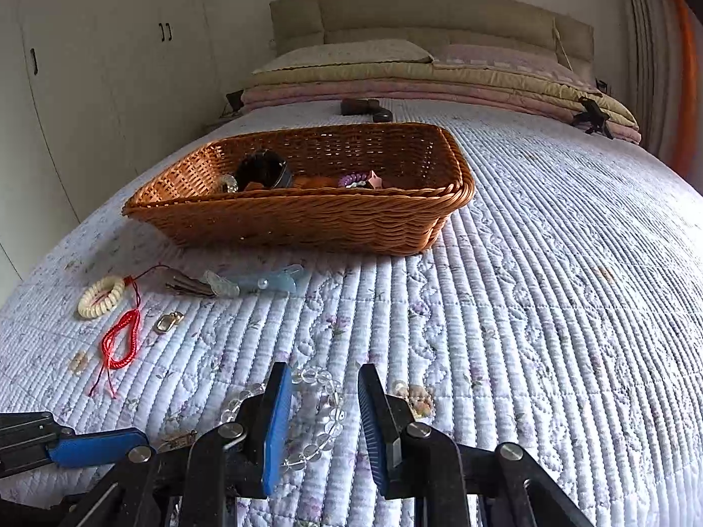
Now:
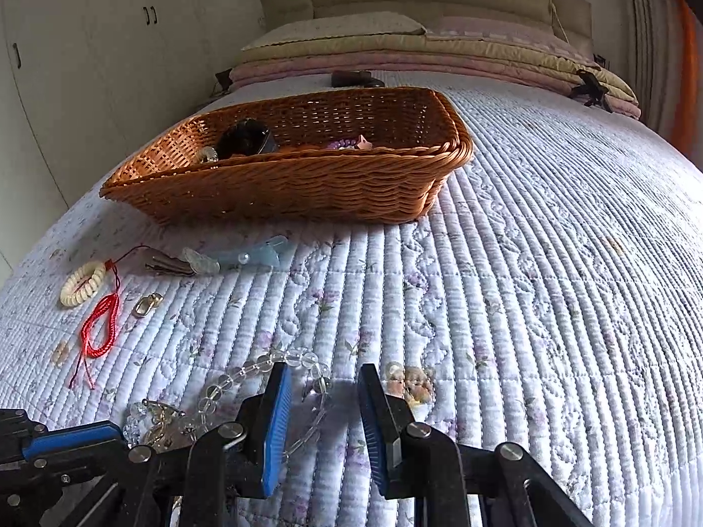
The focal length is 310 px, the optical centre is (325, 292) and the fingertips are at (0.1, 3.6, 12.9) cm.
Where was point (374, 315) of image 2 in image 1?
[381, 340]
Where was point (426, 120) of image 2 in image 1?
[433, 157]
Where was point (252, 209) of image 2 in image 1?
[270, 237]
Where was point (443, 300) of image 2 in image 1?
[444, 327]
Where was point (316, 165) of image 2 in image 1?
[334, 203]
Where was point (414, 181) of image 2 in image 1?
[421, 219]
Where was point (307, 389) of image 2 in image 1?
[321, 403]
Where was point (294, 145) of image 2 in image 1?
[308, 175]
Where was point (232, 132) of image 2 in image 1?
[250, 161]
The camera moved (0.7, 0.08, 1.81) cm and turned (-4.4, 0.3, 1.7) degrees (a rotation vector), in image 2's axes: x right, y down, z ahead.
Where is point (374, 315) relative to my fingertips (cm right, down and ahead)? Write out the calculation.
Same point in image 1: (381, 340)
Lens distortion: small
Corrected for the turn = (381, 340) rotated by (4.4, -0.3, -1.7) degrees = (380, 314)
Shift in x = 380 - 374 = 6 px, too small to triangulate
Estimated depth ≈ 15.4 cm
Right of the camera = (x - centre x) × depth / focal length = (374 - 325) × 15.4 / 310 = 2.4 cm
Down from the camera = (y - centre y) × depth / focal length = (315 - 292) × 15.4 / 310 = 1.1 cm
Offset = (right, down, depth) - fingertips = (2.4, 1.1, 15.4) - (0.1, 3.6, 12.9) = (2.3, -2.5, 2.5) cm
Between the fingers? no
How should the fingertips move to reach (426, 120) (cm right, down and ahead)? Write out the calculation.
Same point in image 1: (433, 157)
Lens distortion: too large to triangulate
Estimated depth ≈ 23.7 cm
Right of the camera ≈ 9.2 cm
Down from the camera ≈ -15.5 cm
Offset = (right, down, depth) - fingertips = (9.2, -15.5, 23.7) - (0.1, 3.6, 12.9) = (9.1, -19.1, 10.8) cm
Between the fingers? no
